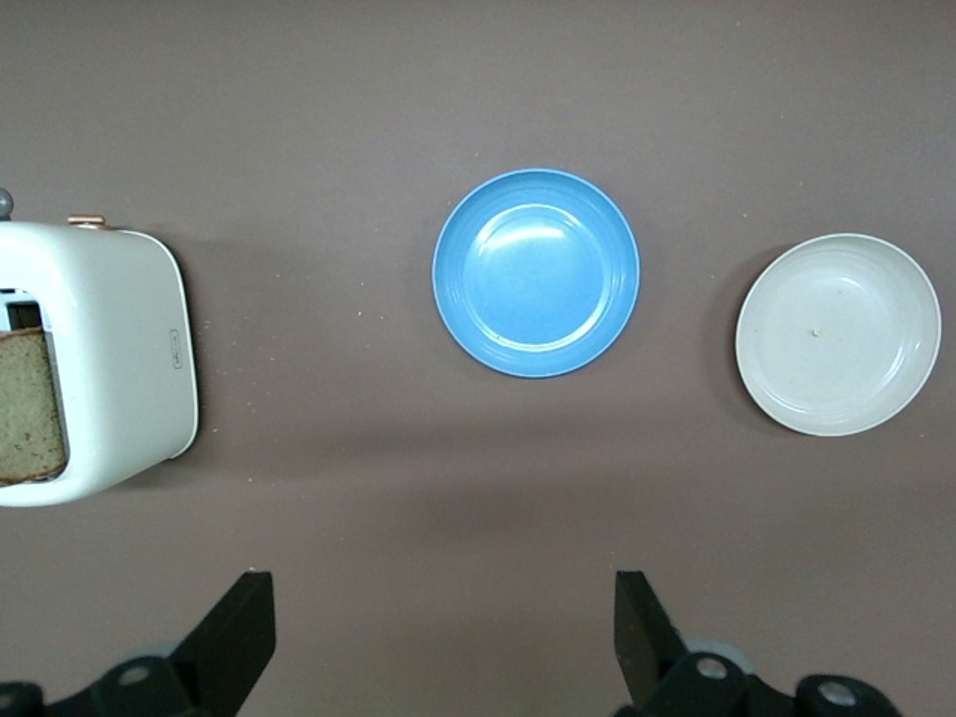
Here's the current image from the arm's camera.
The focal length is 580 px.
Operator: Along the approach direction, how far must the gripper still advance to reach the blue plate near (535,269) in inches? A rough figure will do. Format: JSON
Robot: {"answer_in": 16}
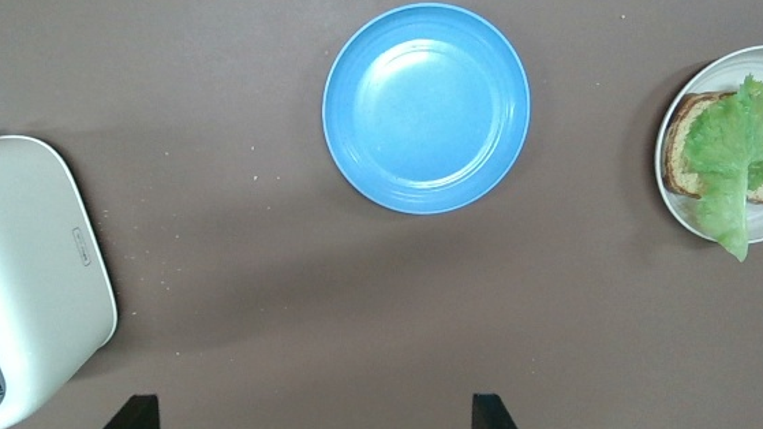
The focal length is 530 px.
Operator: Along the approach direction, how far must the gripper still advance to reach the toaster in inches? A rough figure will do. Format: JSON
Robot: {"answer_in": 9}
